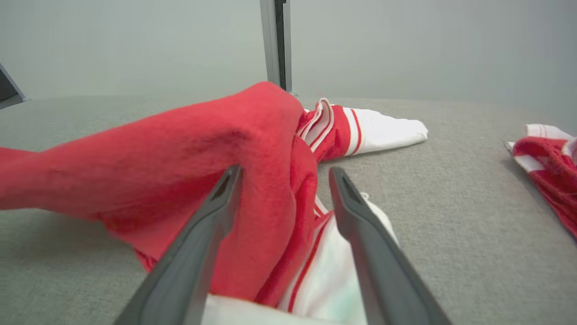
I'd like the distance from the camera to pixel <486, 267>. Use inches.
5.3 inches
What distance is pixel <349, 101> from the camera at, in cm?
36.0 centimeters
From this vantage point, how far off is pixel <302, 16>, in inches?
21.6 inches
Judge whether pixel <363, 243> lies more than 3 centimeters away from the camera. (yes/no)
Yes
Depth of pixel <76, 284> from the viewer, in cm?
13.3 centimeters
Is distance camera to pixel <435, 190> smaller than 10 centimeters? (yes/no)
No
